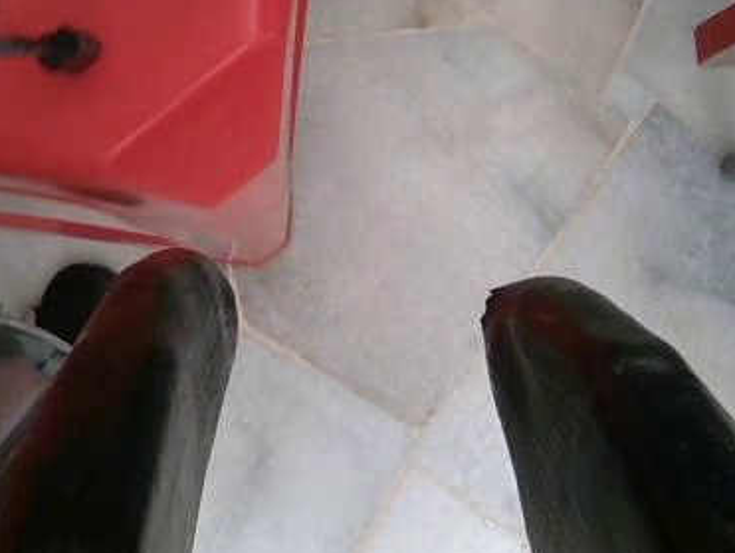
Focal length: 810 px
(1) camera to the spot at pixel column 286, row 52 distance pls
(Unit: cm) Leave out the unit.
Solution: 19.4
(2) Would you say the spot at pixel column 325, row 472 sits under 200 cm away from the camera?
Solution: yes
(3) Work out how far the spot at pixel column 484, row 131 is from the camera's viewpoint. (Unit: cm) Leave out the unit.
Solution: 65.9
